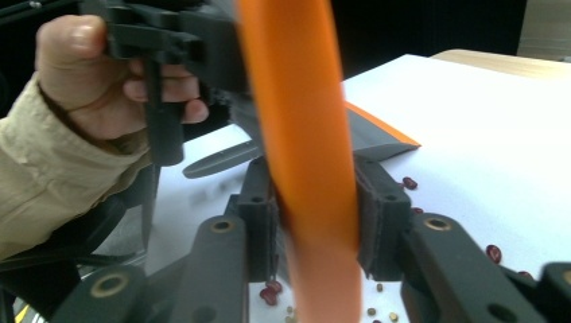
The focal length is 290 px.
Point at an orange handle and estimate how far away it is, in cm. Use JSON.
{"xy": [288, 39], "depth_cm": 7.1}
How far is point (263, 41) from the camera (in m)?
0.07
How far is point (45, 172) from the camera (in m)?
0.22
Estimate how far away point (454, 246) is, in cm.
6.0
